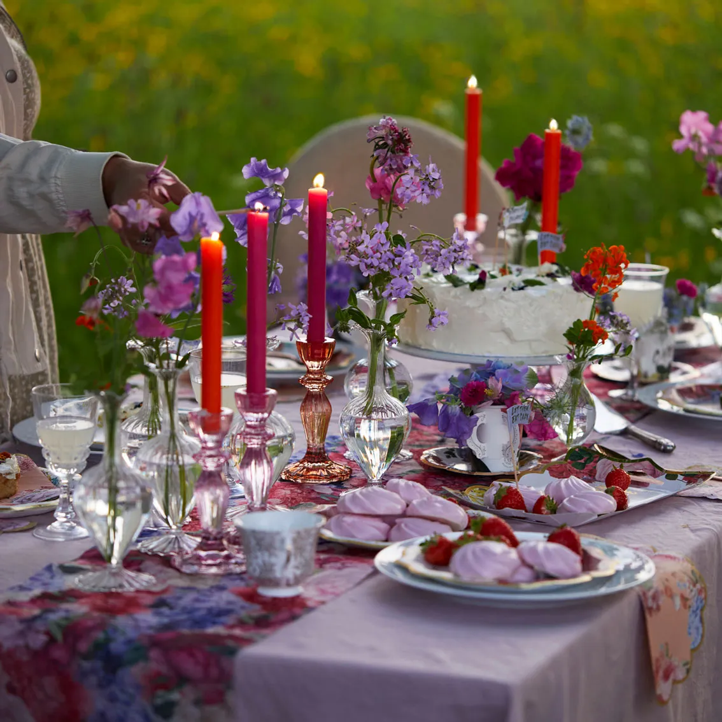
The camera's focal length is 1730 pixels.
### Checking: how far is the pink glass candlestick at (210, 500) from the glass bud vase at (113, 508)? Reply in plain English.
Taking depth into account, the pink glass candlestick at (210, 500) and the glass bud vase at (113, 508) are 0.3 feet apart.

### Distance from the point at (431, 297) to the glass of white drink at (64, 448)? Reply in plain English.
Measured in 3D, the distance from the glass of white drink at (64, 448) to the point at (431, 297) is 1.8 feet.

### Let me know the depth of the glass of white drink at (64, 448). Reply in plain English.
From where the picture was taken, the glass of white drink at (64, 448) is about 4.9 feet away.

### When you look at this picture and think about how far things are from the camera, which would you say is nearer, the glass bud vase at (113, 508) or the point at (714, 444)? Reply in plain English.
Checking the glass bud vase at (113, 508) against the point at (714, 444), the one with less depth is the glass bud vase at (113, 508).

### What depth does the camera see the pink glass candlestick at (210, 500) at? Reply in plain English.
The depth of the pink glass candlestick at (210, 500) is 4.6 feet.

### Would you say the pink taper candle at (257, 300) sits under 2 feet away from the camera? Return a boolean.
False

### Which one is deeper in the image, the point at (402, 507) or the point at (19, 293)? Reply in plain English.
From the camera's viewpoint, the farther of the point at (19, 293) and the point at (402, 507) is the point at (19, 293).

